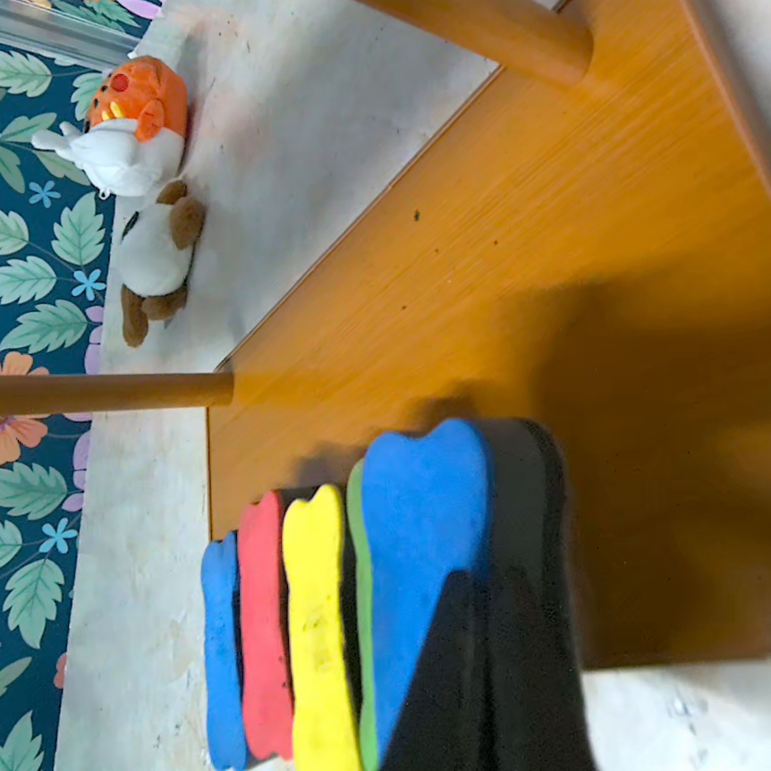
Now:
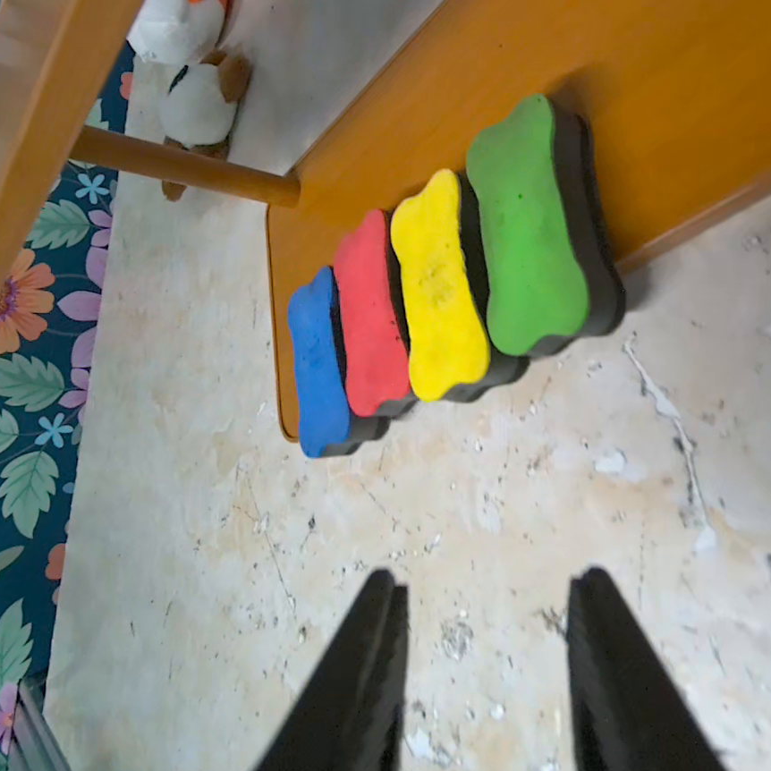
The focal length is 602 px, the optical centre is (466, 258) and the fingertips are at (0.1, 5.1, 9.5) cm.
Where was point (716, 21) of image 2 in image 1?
[624, 392]
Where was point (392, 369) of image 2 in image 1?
[280, 722]
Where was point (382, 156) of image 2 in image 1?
[302, 387]
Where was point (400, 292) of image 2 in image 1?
[287, 624]
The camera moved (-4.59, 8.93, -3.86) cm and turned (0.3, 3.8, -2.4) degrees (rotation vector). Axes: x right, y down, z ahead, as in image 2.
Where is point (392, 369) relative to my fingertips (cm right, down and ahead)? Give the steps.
In image 1: (280, 722)
Lens distortion: small
With the camera's turn undone = (280, 722) rotated by (-0.3, -3.8, 2.4) degrees = (214, 729)
Disparity in y = 729 - 369 = 360 px
Pixels from centre = 729 - 258 = 471 px
Depth = (focal length · move down - pixels from centre · move ahead) / disparity = (602 · 8.93 - 471 · (-3.86)) / 360 = (5375.86 - (-1818.06)) / 360 = 7193.92 / 360 = 20.0 cm
Right of the camera ≈ -2.5 cm
Down from the camera ≈ 3.5 cm
From the fingertips = (right, down, depth) - fingertips = (-2.5, 3.5, 20.0) - (0.1, 5.1, 9.5) = (-2.6, -1.6, 10.5) cm
Between the fingers? no
